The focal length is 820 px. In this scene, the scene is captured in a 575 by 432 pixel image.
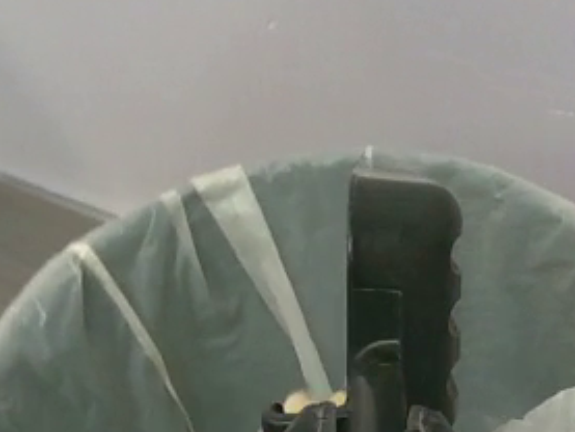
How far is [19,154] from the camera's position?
2.880 feet

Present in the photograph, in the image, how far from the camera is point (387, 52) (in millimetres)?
491

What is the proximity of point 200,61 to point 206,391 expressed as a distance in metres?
0.297

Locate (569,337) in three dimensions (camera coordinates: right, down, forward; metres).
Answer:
(0.105, 0.045, 0.292)

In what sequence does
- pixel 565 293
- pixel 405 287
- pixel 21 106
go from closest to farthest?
1. pixel 405 287
2. pixel 565 293
3. pixel 21 106

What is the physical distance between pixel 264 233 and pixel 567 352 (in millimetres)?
137

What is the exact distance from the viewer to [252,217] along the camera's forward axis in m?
0.355

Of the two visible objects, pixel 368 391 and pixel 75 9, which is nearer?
pixel 368 391

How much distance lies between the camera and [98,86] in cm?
70.5

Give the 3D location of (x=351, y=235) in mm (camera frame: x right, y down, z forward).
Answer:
(15, 5, 187)

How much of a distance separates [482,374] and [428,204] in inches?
6.66

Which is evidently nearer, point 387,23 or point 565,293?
point 565,293

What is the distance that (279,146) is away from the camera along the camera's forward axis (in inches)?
23.86

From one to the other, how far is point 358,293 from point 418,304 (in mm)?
14

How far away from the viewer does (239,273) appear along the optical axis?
14.20 inches

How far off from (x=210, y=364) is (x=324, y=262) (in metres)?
0.070

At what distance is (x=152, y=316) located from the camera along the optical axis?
350 millimetres

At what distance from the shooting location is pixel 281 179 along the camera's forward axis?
1.161 ft

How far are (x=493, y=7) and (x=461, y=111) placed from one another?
0.232ft

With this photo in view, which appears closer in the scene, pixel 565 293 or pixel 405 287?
pixel 405 287

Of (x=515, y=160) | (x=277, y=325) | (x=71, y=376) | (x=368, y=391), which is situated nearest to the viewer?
(x=368, y=391)

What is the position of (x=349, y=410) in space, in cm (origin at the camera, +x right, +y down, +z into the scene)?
(1.1, 3.3, 13.6)

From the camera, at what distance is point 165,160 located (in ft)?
2.342
